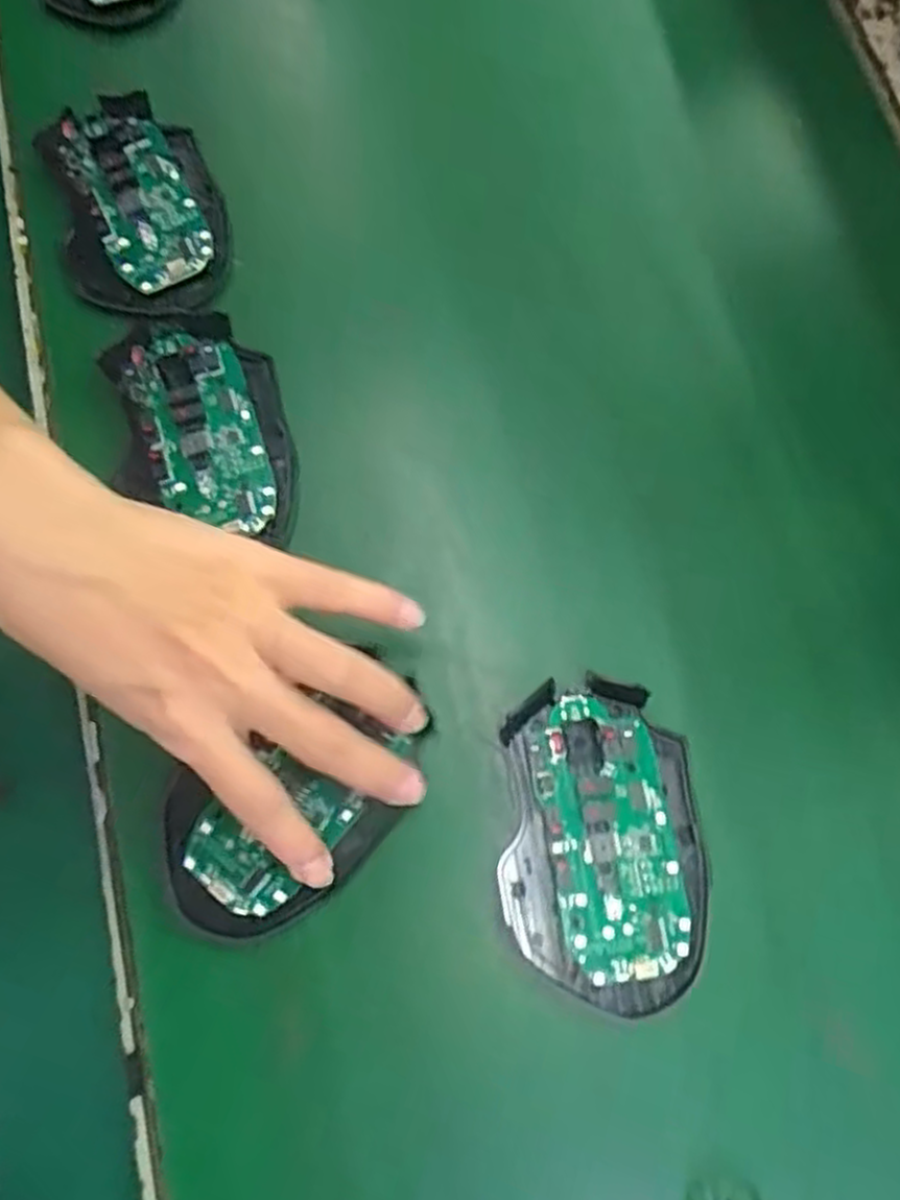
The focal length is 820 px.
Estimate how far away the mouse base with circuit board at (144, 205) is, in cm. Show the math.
Endpoints: (109, 96), (167, 317)
Physical size ≈ 10.9 cm
Size in the image = √((167 − 109)² + (317 − 96)²) = 228 px
Distance from the camera = focal length × physical size ÷ size in the image = 820 × 10.9 ÷ 228 = 39.2 cm
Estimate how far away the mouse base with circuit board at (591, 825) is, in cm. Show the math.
Endpoints: (604, 678), (602, 1010)
Physical size ≈ 12.1 cm
Size in the image = √((604 − 602)² + (1010 − 678)²) = 332 px
Distance from the camera = focal length × physical size ÷ size in the image = 820 × 12.1 ÷ 332 = 29.9 cm
